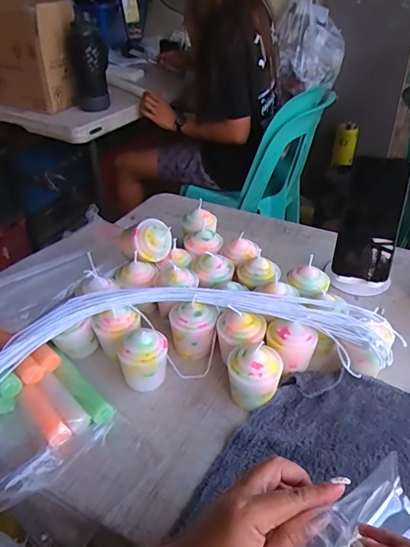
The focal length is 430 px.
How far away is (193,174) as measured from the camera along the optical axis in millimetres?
1550

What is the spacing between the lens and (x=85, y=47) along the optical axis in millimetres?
1237

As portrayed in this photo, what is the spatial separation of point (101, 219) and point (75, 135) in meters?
0.72

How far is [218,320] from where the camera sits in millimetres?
519

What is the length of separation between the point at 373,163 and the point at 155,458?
0.44 meters

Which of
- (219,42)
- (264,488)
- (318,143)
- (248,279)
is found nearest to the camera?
(264,488)

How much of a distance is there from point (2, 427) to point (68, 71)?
1151mm

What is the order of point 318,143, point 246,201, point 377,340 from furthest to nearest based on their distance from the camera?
1. point 318,143
2. point 246,201
3. point 377,340

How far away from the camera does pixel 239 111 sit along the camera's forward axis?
1.29 metres

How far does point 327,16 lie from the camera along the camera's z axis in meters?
1.81

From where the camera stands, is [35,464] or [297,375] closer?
[35,464]

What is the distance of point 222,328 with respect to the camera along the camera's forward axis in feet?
1.67

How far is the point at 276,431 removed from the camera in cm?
45.0

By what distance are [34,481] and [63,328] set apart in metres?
0.16

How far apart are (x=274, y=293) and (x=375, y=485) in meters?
0.23

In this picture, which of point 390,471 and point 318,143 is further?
point 318,143

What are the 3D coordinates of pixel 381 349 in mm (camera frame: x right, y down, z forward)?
(187, 80, 458)

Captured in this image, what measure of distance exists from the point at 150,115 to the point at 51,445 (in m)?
1.22

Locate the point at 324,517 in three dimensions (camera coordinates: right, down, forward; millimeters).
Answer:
(83, 170, 301)

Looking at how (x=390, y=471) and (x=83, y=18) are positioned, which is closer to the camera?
(x=390, y=471)

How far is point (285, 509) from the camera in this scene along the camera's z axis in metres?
0.30

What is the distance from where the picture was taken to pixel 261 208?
1536 mm

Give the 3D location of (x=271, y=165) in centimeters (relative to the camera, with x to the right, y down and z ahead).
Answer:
(20.8, -33.6, 134.5)
